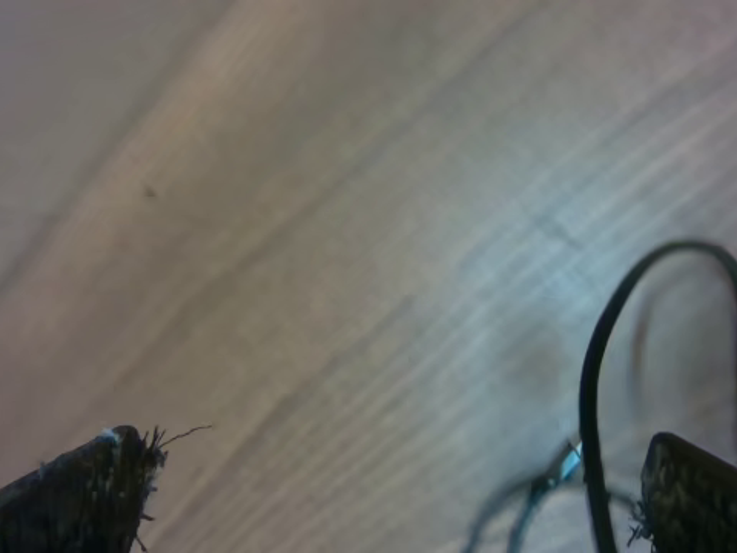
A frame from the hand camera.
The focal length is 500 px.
Taking depth into account, point (191, 458) and point (625, 257) are 309 mm apart.
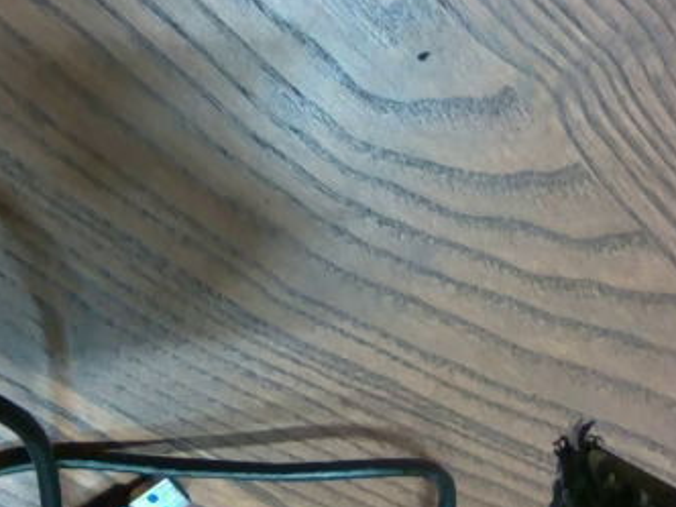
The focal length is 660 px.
Taking depth into account, point (86, 416) and point (204, 253) are 51 mm apart.
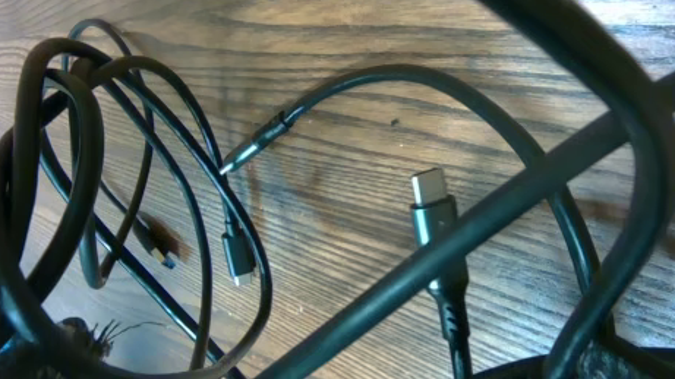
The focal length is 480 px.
Taking depth into account, point (82, 133) and point (385, 109) are 90 mm apart.
